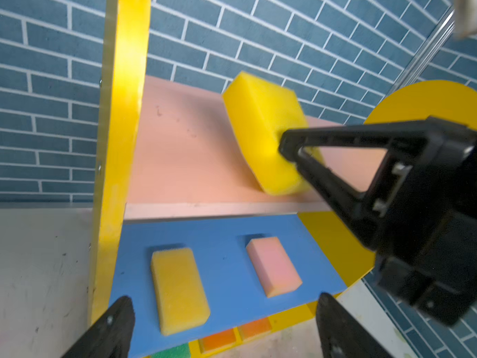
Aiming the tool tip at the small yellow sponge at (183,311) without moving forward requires two inches left and nine inches down.
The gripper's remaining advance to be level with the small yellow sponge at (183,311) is six inches.
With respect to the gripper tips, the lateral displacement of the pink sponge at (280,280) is four inches right.
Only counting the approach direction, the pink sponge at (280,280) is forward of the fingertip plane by nine inches.
